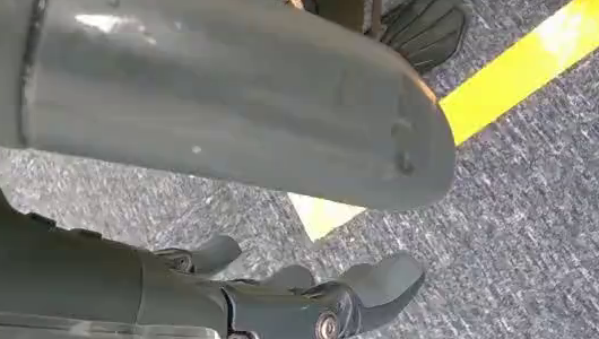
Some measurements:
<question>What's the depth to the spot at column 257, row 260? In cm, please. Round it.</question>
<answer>Roughly 82 centimeters.</answer>
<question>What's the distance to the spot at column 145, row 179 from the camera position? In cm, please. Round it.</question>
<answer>Roughly 98 centimeters.</answer>
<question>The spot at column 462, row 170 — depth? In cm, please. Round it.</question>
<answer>Roughly 64 centimeters.</answer>
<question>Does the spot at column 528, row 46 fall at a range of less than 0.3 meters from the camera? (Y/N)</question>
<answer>N.</answer>
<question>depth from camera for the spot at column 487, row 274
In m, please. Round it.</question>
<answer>Roughly 0.61 meters.</answer>
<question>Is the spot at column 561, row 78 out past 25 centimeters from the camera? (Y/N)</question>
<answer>Y.</answer>
